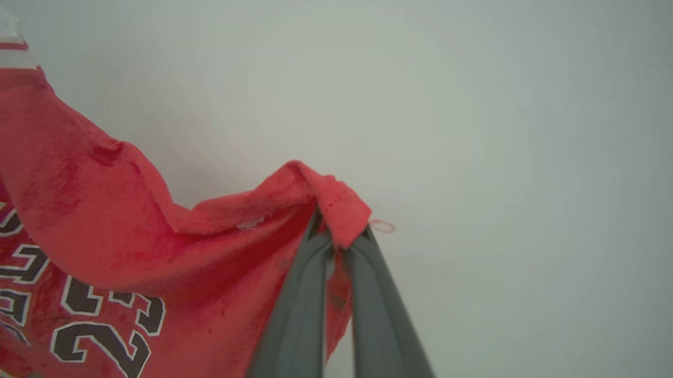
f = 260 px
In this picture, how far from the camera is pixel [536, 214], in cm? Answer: 29.4
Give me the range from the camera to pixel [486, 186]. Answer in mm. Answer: 305
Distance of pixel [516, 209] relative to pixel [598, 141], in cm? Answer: 12.1
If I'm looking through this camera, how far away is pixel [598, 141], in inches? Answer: 11.1
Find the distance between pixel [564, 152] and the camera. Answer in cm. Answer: 28.8
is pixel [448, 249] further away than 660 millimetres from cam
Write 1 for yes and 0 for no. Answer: 0
